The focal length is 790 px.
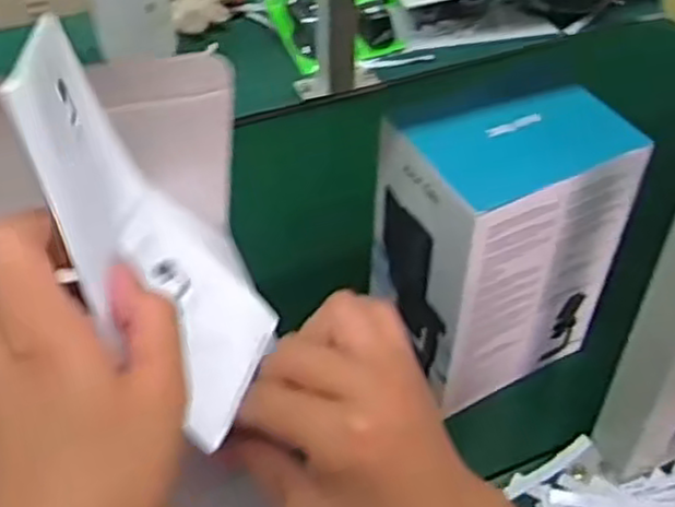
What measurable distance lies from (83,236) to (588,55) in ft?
1.267

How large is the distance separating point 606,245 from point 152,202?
38.4 centimetres

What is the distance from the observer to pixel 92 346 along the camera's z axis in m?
0.278

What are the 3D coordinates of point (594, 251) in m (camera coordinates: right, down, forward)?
(0.195, -0.002, 0.598)

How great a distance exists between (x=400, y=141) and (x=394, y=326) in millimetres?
181

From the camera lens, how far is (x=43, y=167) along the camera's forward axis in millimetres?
264

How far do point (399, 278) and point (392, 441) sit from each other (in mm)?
294

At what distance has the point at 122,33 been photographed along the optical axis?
3.191 feet

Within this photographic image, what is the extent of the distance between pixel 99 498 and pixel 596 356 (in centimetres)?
52.3

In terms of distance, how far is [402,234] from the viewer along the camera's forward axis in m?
0.580

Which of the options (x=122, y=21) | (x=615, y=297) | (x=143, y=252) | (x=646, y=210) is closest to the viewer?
(x=143, y=252)

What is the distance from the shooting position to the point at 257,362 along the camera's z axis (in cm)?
37.2

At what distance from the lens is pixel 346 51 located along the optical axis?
924mm

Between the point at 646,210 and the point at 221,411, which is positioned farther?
the point at 646,210

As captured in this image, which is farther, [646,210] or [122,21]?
[122,21]

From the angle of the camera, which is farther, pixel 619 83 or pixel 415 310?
pixel 415 310

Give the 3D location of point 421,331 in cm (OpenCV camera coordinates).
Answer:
(6.5, 6.0, 62.1)

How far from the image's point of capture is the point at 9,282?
0.876 feet

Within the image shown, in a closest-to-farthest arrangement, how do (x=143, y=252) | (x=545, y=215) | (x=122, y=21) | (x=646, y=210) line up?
(x=143, y=252) < (x=545, y=215) < (x=646, y=210) < (x=122, y=21)

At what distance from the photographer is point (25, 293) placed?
0.881ft

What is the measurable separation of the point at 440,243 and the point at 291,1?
596mm

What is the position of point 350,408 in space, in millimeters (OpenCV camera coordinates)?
(5, 65, 341)

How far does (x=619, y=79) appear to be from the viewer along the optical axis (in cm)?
52.7
